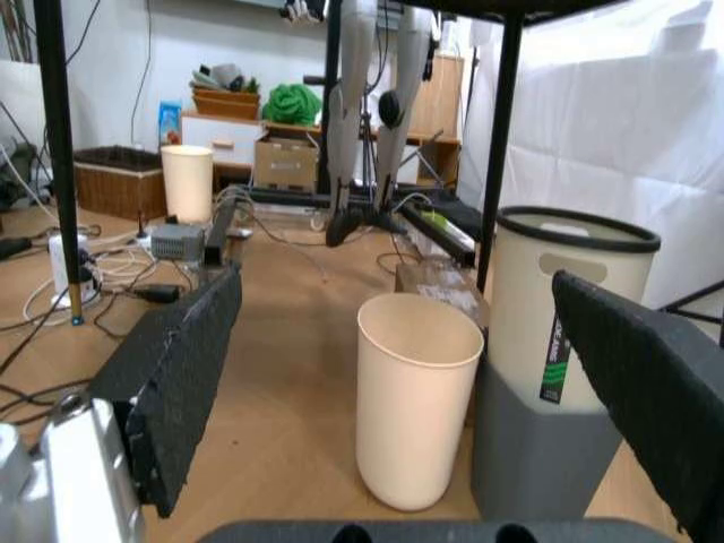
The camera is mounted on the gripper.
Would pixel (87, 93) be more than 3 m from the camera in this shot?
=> no
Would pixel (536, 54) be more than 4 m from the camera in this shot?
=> no
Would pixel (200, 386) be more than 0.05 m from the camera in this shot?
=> yes
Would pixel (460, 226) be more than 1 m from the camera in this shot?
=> yes
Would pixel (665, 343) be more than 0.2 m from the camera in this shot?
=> no
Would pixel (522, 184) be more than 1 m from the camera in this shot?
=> yes
